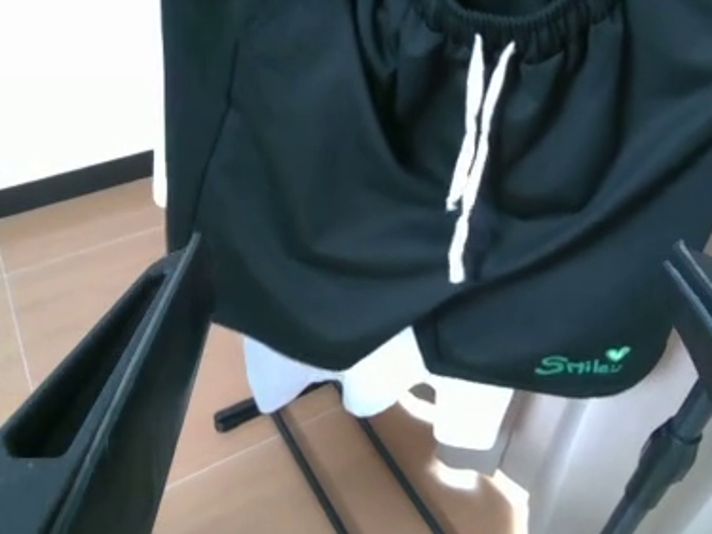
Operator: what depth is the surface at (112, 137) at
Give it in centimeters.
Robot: approx. 198 centimeters
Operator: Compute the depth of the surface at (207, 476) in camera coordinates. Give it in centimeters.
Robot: approx. 126 centimeters
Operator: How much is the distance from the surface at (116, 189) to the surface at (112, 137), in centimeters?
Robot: approx. 17 centimeters
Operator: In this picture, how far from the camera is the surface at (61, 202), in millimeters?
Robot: approx. 1895 millimeters
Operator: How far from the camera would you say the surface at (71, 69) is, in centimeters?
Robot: approx. 180 centimeters
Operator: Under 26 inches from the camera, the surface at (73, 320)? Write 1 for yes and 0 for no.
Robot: 0
